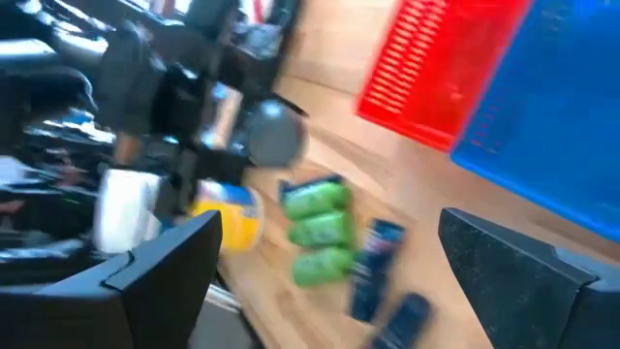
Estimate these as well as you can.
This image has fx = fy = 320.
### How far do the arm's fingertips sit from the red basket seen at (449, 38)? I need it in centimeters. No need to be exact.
My estimate: 28 centimetres.

